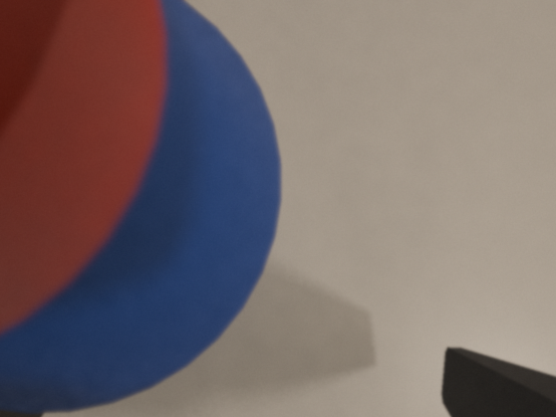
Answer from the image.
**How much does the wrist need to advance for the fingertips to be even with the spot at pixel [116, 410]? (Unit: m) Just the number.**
0.011

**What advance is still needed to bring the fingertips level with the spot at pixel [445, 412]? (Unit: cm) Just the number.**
1.9

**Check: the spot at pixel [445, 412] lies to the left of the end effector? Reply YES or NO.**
NO

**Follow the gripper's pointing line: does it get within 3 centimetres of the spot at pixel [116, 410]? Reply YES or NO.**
NO

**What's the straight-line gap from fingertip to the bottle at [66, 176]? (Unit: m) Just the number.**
0.124

